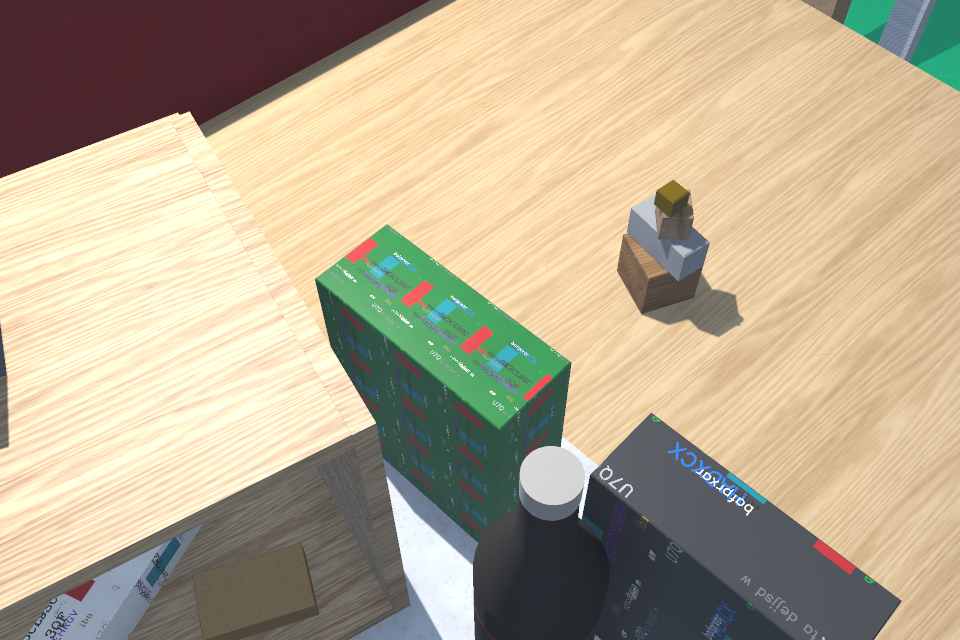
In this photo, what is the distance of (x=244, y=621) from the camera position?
0.678 metres

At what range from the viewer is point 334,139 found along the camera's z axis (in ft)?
3.289

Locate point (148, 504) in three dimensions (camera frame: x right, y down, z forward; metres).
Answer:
(-0.161, 0.089, 0.473)

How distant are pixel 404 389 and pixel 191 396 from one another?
0.173m

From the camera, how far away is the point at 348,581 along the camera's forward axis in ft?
2.349

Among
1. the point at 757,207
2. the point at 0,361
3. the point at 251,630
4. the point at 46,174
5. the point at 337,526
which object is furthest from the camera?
the point at 757,207

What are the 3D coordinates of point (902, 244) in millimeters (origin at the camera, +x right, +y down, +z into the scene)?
(397, -71, 917)

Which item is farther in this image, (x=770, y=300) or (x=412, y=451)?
(x=770, y=300)

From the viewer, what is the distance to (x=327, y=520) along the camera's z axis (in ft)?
2.441

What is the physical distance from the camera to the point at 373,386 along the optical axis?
69.3 centimetres

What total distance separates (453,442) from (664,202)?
276mm

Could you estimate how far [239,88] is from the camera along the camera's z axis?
1021 mm

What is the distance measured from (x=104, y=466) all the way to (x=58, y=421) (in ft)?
0.128

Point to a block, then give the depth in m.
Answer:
(671, 198), 0.773 m

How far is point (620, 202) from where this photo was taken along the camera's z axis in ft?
3.116

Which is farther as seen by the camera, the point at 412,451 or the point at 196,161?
the point at 412,451

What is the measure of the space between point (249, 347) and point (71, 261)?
0.126m

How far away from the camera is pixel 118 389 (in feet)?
1.677
